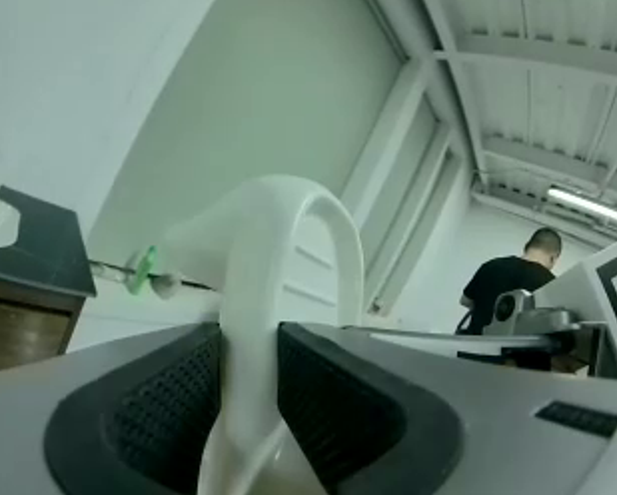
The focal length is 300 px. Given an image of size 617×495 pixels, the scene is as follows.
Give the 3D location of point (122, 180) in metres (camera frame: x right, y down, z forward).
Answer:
(-0.741, -0.248, 1.039)

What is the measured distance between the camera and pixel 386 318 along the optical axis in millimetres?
3669

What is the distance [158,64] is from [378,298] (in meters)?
3.414

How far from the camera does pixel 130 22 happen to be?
0.656m

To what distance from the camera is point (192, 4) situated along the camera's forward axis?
0.763 m

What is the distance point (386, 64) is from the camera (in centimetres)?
199.7

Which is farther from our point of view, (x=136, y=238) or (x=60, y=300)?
(x=136, y=238)

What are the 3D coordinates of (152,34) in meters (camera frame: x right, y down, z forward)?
(-0.488, -0.680, 0.725)

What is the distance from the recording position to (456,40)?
6.301ft

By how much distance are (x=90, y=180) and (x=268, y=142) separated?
93.6 cm

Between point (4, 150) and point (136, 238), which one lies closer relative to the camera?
point (4, 150)

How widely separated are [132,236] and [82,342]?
51.8 centimetres

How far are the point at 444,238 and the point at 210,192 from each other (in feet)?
12.104

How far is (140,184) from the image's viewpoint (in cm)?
110.3

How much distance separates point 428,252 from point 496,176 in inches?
75.15

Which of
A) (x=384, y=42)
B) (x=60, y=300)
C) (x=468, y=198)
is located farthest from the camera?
(x=468, y=198)

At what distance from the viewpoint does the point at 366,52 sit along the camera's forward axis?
5.821ft

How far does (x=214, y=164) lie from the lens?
1.327 metres

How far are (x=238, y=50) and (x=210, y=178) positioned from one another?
0.620 metres

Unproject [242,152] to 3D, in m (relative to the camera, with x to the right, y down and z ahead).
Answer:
(-0.320, -0.468, 1.415)

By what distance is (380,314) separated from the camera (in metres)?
3.643

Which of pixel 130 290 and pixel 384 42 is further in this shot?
pixel 384 42

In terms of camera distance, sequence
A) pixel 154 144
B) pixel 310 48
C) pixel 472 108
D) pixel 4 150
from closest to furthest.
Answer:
pixel 4 150
pixel 154 144
pixel 310 48
pixel 472 108
